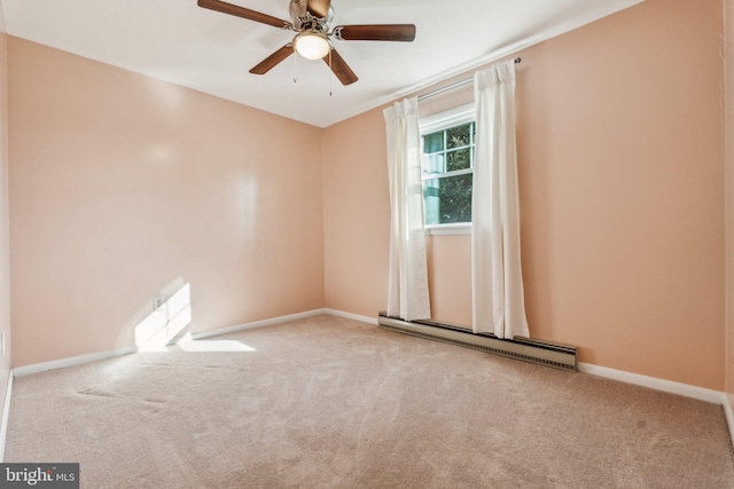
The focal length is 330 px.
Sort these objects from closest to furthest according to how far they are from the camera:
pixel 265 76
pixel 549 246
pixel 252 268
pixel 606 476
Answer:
pixel 606 476 → pixel 549 246 → pixel 265 76 → pixel 252 268

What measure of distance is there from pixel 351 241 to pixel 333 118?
1573 millimetres

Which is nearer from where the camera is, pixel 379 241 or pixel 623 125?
pixel 623 125

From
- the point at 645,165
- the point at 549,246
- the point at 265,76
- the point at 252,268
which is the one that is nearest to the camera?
the point at 645,165

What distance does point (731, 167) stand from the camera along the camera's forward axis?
172 centimetres

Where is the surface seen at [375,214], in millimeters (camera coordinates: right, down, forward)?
(100, -348, 3861)

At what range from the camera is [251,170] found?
12.4ft

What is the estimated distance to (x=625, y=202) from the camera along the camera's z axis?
7.20 ft

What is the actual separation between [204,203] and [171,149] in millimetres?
582

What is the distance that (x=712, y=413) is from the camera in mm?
1771

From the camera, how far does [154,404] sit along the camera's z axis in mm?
1968

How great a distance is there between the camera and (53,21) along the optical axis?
2.29 m

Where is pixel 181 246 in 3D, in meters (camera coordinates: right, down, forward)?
(-1.83, 0.02, 3.26)

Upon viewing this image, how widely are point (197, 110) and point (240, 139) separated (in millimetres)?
484

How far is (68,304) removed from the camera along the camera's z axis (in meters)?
2.63

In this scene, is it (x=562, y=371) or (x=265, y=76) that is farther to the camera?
(x=265, y=76)

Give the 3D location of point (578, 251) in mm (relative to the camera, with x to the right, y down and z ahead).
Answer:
(1529, 50, 2389)

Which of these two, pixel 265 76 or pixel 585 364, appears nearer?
pixel 585 364

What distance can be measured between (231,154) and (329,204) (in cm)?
135

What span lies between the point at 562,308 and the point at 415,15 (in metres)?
2.37

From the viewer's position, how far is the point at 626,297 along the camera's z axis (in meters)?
2.20

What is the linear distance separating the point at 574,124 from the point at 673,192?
771mm

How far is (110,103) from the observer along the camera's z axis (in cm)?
284
